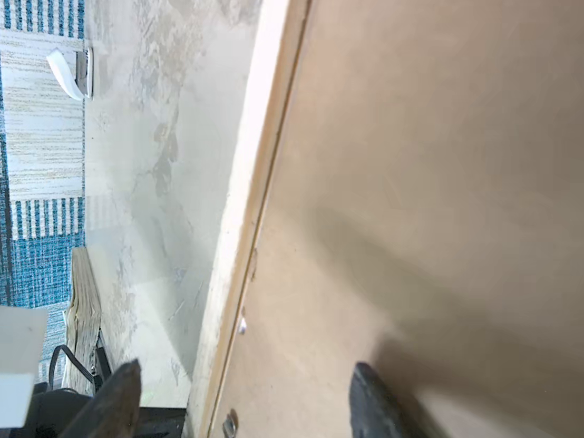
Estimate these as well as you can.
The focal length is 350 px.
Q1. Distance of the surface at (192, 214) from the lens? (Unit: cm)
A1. 22.0 cm

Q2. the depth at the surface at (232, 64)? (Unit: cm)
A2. 16.7 cm

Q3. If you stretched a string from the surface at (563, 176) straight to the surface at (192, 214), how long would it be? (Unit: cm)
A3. 18.5 cm

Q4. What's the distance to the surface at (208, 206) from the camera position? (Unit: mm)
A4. 201 mm

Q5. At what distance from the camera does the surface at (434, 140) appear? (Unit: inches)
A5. 3.5 in

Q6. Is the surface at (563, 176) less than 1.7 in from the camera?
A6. nope

